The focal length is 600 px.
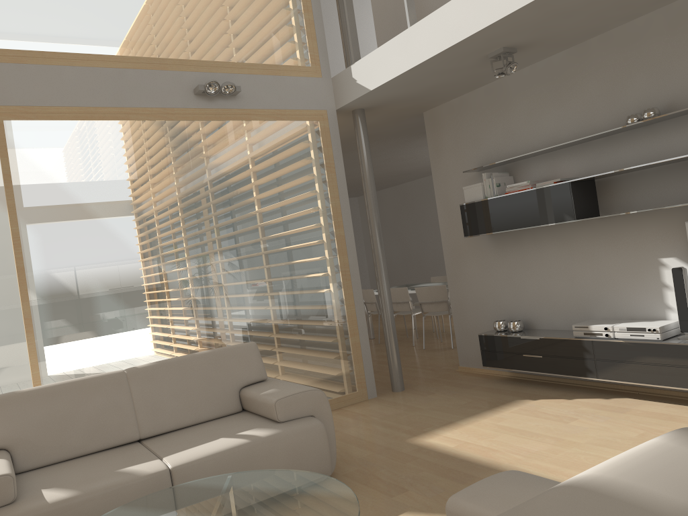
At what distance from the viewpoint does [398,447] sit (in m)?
4.05

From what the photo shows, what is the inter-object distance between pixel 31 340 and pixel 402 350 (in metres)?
4.84

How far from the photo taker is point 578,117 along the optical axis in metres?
4.66

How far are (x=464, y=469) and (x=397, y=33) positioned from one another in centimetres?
464

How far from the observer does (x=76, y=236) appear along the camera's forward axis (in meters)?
4.29

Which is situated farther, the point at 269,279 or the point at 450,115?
the point at 450,115

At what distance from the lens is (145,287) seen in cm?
452

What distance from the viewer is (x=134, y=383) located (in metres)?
3.62

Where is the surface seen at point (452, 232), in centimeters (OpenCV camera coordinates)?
(110, -25, 602)

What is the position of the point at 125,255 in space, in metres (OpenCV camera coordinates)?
(-1.64, -0.02, 4.46)

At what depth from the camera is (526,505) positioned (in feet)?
3.48

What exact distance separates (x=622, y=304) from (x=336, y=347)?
238cm

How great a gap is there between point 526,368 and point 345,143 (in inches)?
140

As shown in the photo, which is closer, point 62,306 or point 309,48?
point 62,306

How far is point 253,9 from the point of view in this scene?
17.0 feet

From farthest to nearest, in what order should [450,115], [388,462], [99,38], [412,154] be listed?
[412,154]
[450,115]
[99,38]
[388,462]

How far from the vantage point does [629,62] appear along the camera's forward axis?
427cm

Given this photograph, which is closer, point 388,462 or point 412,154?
point 388,462

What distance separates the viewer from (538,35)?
4.24 metres

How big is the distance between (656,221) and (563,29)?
1.51 meters

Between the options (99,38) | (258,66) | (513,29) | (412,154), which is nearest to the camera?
(513,29)

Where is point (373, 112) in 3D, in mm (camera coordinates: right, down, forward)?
(294, -1432, 5864)

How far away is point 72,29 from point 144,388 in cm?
270
